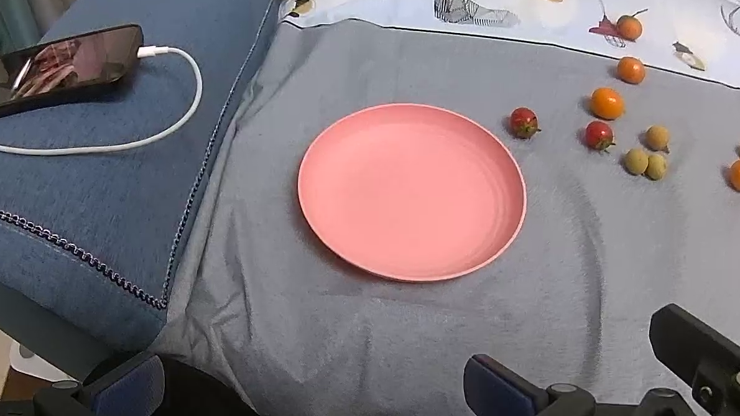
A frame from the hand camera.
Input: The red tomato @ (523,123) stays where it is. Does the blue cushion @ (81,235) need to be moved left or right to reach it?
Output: right
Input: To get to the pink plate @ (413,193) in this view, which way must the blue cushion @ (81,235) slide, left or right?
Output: right
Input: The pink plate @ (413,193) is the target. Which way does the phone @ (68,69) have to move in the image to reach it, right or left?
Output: right
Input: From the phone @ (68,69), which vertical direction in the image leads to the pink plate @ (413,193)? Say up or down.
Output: down
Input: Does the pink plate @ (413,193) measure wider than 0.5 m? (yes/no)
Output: No.
